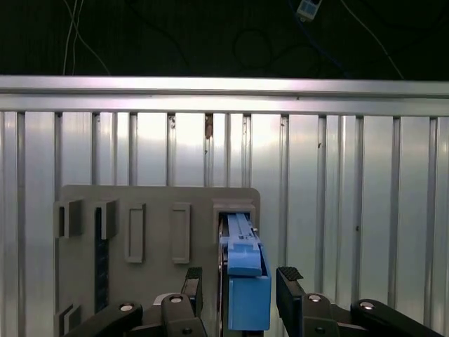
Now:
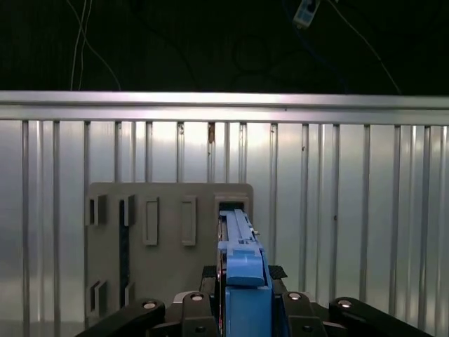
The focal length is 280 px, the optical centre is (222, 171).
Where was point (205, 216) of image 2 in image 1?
[200, 228]
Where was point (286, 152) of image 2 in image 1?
[299, 150]
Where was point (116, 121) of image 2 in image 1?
[93, 112]
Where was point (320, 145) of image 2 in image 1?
[341, 141]
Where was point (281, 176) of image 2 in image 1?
[293, 179]
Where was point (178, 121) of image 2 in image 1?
[168, 112]
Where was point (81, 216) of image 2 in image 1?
[51, 227]
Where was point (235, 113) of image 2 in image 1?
[237, 102]
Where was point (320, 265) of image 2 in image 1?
[339, 286]
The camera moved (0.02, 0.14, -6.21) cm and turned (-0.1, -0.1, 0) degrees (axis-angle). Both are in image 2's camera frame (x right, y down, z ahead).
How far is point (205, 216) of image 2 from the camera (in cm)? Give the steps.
Same point in image 1: (200, 228)
Lens distortion: small
Corrected for the turn = (200, 228) rotated by (0.1, 0.1, 0) degrees = (200, 227)
Disparity in y = 227 - 216 = 11 px
Pixels from centre = 227 - 171 = 56 px
Depth = (focal length * move down - pixels from centre * move ahead) / disparity = (280 * 0.14 - 56 * (-6.21)) / 11 = (39.2 - (-347.76)) / 11 = 386.96 / 11 = 35.2 cm
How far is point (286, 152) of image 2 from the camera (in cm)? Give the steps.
Same point in image 1: (299, 150)
Lens distortion: small
Corrected for the turn = (299, 150) rotated by (0.1, 0.1, 0) degrees = (300, 149)
Disparity in x = 300 - 286 = 14 px
Pixels from centre = 300 - 222 = 78 px
Depth = (focal length * move right - pixels from centre * move ahead) / disparity = (280 * 0.02 - 78 * (-6.21)) / 14 = (5.6 - (-484.38)) / 14 = 489.98 / 14 = 35.0 cm
